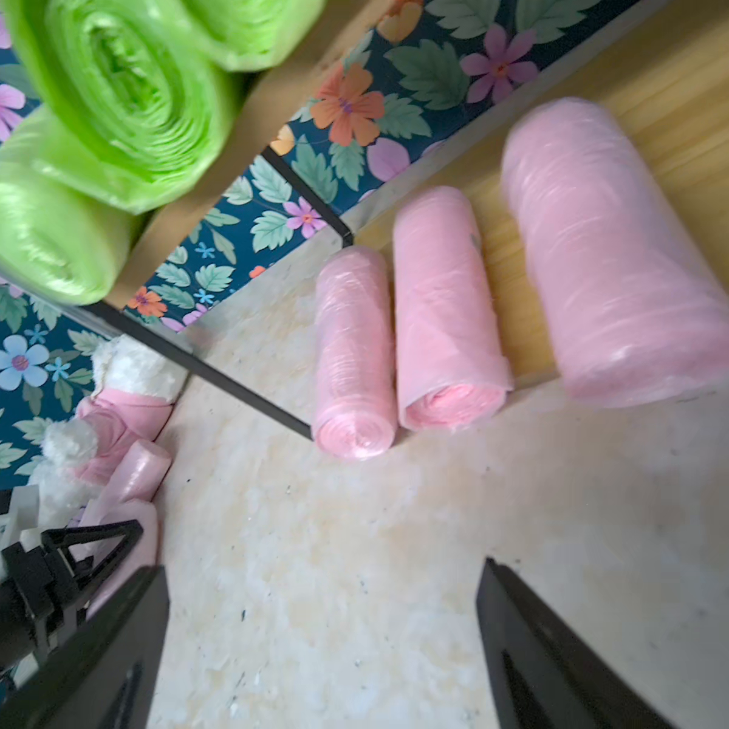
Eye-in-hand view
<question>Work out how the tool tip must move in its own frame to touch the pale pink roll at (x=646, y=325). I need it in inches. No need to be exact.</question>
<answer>Right: 4 in, up: 1 in, forward: 2 in.</answer>
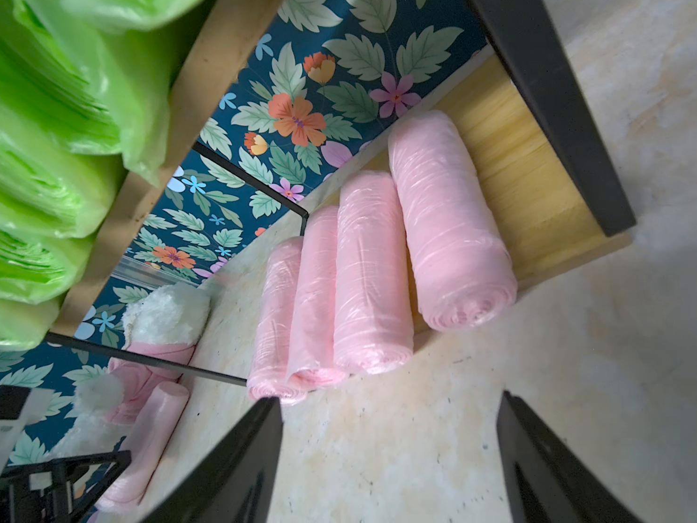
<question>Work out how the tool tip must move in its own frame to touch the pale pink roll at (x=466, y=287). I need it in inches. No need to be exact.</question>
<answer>Right: 2 in, up: 0 in, forward: 2 in.</answer>
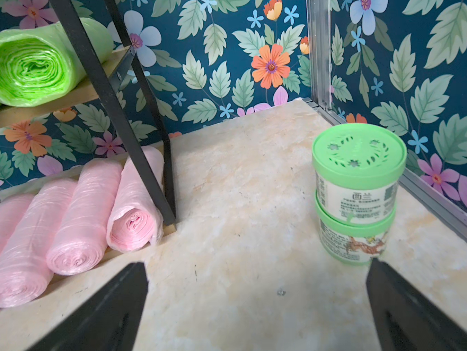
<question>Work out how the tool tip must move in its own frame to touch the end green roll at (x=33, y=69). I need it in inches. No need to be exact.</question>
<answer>Left: 6 in, up: 2 in, forward: 4 in.</answer>
